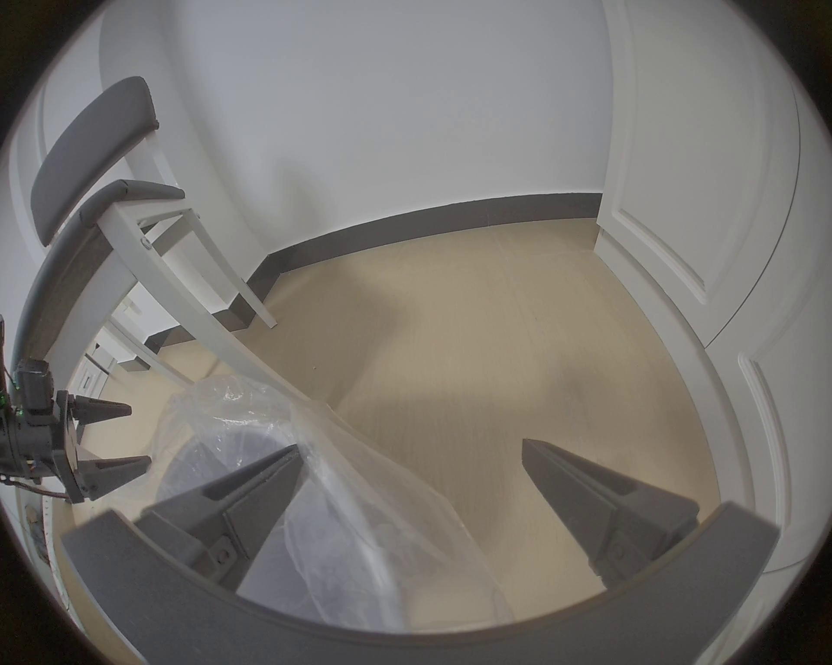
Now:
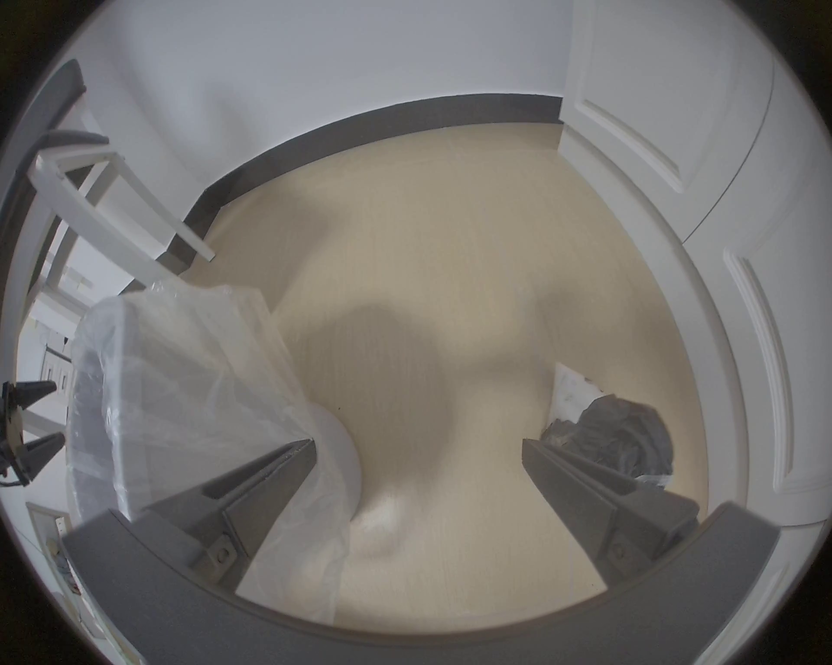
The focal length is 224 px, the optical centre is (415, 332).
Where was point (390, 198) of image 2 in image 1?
[450, 300]
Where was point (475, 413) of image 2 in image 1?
[528, 505]
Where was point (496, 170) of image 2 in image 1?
[541, 275]
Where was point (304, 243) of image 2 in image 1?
[372, 334]
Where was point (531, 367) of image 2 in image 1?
hidden
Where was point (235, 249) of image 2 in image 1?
[299, 322]
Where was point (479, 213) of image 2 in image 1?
[531, 322]
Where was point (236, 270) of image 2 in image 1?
[301, 345]
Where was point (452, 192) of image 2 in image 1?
[505, 299]
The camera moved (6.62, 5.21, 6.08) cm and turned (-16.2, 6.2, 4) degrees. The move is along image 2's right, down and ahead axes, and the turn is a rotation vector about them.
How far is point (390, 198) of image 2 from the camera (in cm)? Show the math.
Match in image 1: (450, 300)
Lens distortion: too large to triangulate
Estimated depth ≈ 40.1 cm
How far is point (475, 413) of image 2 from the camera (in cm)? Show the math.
Match in image 1: (528, 505)
Lens distortion: too large to triangulate
Estimated depth ≈ 23.8 cm
